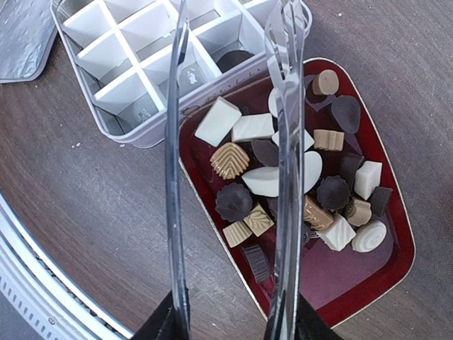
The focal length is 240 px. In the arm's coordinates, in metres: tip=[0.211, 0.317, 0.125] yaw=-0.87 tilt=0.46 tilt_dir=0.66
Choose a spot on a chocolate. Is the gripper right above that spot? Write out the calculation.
Chocolate: pixel (233, 202)
Spot straight below the gripper: (231, 244)
Offset right in the picture: about 0.003 m
Offset up in the picture: about 0.033 m
Picture right, in the arm's axes = (cos(yaw), sin(yaw)) = (cos(-0.87), sin(-0.87)) = (0.645, -0.764)
Picture up, in the arm's axes = (-sin(yaw), cos(yaw)) = (0.764, 0.645)
Move = offset right * picture right + offset up * picture up = 0.003 * (0.645, -0.764) + 0.033 * (0.764, 0.645) = (0.027, 0.019) m
Target = tip + move = (0.211, 0.317) + (0.027, 0.019) = (0.238, 0.336) m
Distance to move = sqrt(0.027^2 + 0.019^2) = 0.033 m
Lined up (within 0.02 m)? 0.033 >= 0.02, so no
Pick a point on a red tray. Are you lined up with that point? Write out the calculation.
Red tray: pixel (342, 282)
Spot straight below the gripper: (231, 244)
Offset right in the picture: about 0.111 m
Offset up in the picture: about -0.059 m
Picture right, in the arm's axes = (cos(yaw), sin(yaw)) = (cos(-0.87), sin(-0.87)) = (0.645, -0.764)
Picture up, in the arm's axes = (-sin(yaw), cos(yaw)) = (0.764, 0.645)
Move = offset right * picture right + offset up * picture up = 0.111 * (0.645, -0.764) + (-0.059) * (0.764, 0.645) = (0.027, -0.123) m
Target = tip + move = (0.211, 0.317) + (0.027, -0.123) = (0.238, 0.194) m
Distance to move = sqrt(0.027^2 + (-0.123)^2) = 0.126 m
Lined up (within 0.02 m)? 0.126 >= 0.02, so no
